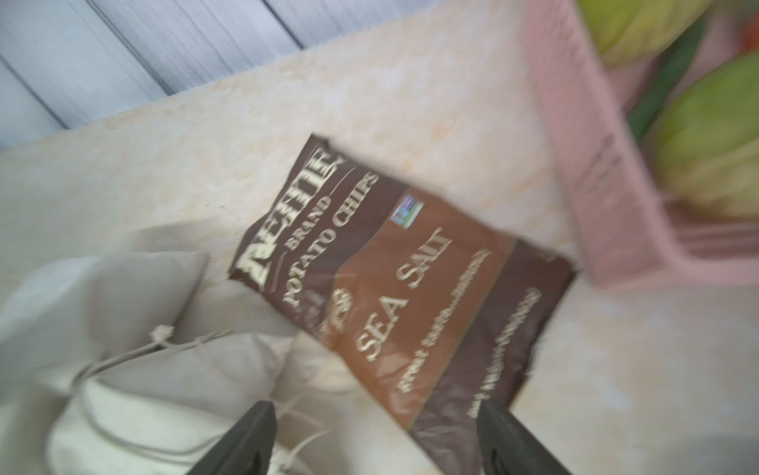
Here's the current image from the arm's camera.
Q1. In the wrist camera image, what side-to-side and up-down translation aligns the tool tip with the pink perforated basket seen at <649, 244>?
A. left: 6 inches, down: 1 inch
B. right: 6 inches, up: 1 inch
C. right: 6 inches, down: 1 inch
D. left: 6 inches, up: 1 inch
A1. B

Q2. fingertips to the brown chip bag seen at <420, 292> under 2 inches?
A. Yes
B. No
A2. B

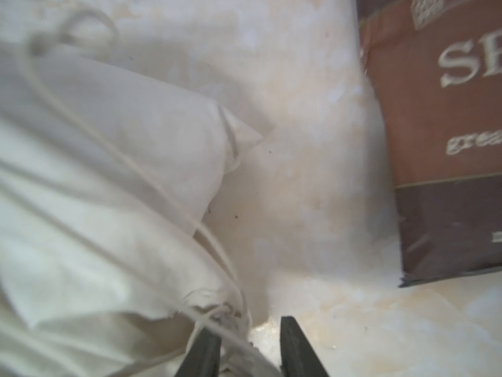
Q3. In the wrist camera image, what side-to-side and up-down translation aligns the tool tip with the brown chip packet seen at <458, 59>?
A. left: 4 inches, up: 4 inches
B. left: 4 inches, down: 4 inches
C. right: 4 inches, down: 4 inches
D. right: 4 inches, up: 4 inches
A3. D

